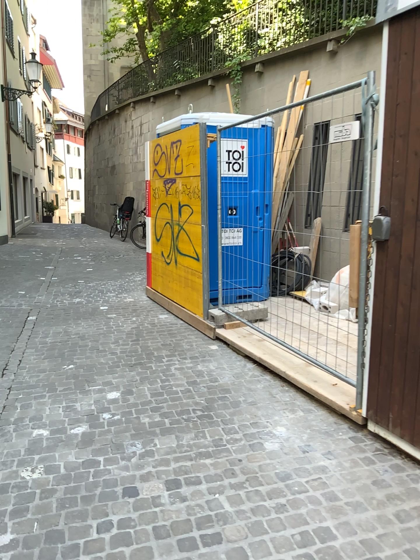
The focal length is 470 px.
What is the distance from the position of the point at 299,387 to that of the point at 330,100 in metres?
1.96

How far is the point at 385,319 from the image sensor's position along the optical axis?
2570 mm

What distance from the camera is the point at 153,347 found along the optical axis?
4414mm

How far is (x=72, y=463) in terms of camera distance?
2557 mm

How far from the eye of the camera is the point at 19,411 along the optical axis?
3182 millimetres

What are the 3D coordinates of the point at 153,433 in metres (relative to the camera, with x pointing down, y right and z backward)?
(0.96, -0.36, -2.88)

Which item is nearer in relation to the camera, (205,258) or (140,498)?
(140,498)

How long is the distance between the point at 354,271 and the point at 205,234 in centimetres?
220

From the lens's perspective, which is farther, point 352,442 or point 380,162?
point 352,442

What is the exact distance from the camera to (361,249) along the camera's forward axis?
106 inches

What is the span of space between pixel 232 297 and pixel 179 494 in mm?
2797

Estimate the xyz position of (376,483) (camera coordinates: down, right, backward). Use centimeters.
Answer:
(104, 84, -236)

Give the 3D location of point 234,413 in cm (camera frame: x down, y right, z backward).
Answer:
(91, 16, -313)

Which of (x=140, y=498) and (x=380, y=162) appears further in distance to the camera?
(x=380, y=162)

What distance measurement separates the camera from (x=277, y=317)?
4.90 m

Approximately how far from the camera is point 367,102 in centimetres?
255

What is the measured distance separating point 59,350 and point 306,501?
286cm

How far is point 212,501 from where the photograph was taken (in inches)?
88.1

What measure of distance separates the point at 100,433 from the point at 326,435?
1.38 m

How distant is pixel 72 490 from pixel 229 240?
301 cm

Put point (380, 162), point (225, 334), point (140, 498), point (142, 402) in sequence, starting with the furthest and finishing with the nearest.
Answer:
point (225, 334), point (142, 402), point (380, 162), point (140, 498)

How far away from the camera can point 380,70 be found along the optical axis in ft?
8.06

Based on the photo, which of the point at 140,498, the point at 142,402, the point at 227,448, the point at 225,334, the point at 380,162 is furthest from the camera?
the point at 225,334
